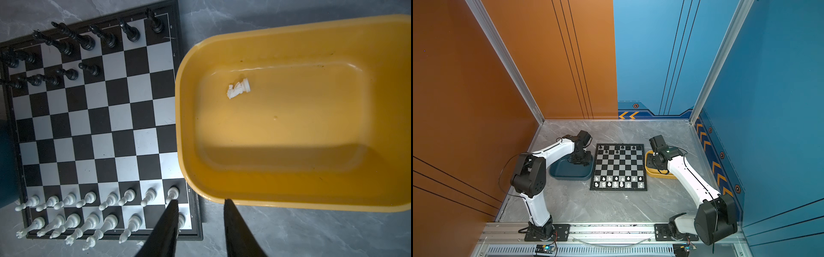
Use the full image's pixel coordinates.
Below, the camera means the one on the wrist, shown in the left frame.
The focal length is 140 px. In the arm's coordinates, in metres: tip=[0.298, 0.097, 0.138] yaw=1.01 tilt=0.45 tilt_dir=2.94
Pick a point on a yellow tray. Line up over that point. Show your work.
Yellow tray: pixel (289, 200)
Going straight down, the gripper lands at: (213, 157)
Gap right in the image ~ 0.081 m
Gap up in the image ~ -0.024 m
Image right, in the arm's axes = (cos(yaw), sin(yaw)) = (cos(1.01), sin(1.01)) = (0.532, 0.847)
Image up, in the arm's axes = (-sin(yaw), cos(yaw)) = (-0.847, 0.532)
Move = gap right * image right + gap up * image up = 0.081 * (0.532, 0.847) + (-0.024) * (-0.847, 0.532) = (0.063, 0.056) m
New position = tip + move = (0.298, 0.097) + (0.063, 0.056) = (0.361, 0.153) m
Length of the move = sqrt(0.063**2 + 0.056**2) = 0.084 m
Already lined up (within 0.02 m)? 0.084 >= 0.02, so no
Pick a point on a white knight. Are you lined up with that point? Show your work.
White knight: pixel (238, 88)
Going straight down, the gripper lands at: (213, 157)
Gap right in the image ~ 0.035 m
Gap up in the image ~ 0.091 m
Image right, in the arm's axes = (cos(yaw), sin(yaw)) = (cos(1.01), sin(1.01)) = (0.532, 0.847)
Image up, in the arm's axes = (-sin(yaw), cos(yaw)) = (-0.847, 0.532)
Move = gap right * image right + gap up * image up = 0.035 * (0.532, 0.847) + 0.091 * (-0.847, 0.532) = (-0.058, 0.078) m
New position = tip + move = (0.298, 0.097) + (-0.058, 0.078) = (0.240, 0.175) m
Length of the move = sqrt((-0.058)**2 + 0.078**2) = 0.097 m
Lined up (within 0.02 m)? 0.097 >= 0.02, so no
